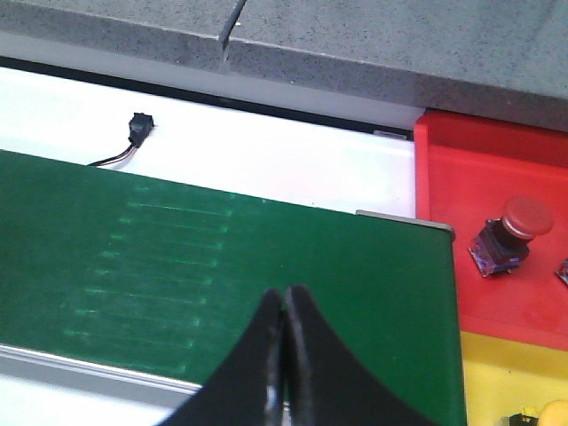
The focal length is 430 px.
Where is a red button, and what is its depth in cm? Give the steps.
Location: (527, 217)
Opposite edges: (528, 196), (528, 238)
Size in pixels = 238 − 196 = 42 px
True size ≈ 3.6 cm
Depth = focal length × true size ÷ size in pixels = 430 × 3.6 ÷ 42 = 36.9 cm
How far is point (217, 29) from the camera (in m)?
0.446
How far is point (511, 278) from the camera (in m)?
0.397
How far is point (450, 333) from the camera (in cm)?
29.3
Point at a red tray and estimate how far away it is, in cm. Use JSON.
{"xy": [474, 161], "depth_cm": 48.6}
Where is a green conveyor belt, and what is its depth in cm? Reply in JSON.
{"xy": [130, 271], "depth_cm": 30.4}
